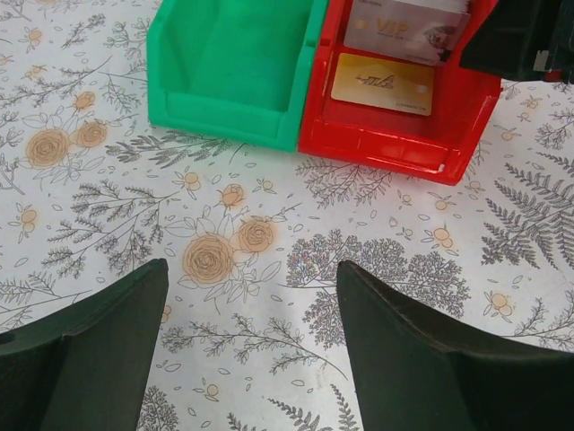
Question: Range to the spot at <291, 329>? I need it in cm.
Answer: Approximately 27.6 cm

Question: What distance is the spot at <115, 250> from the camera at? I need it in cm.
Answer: Approximately 29.5 cm

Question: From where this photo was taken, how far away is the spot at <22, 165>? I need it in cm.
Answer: Approximately 32.2 cm

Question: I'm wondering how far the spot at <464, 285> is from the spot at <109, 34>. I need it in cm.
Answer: Approximately 39.6 cm

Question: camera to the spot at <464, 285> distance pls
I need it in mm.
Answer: Approximately 289 mm

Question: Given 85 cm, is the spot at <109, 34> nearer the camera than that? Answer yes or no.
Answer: Yes

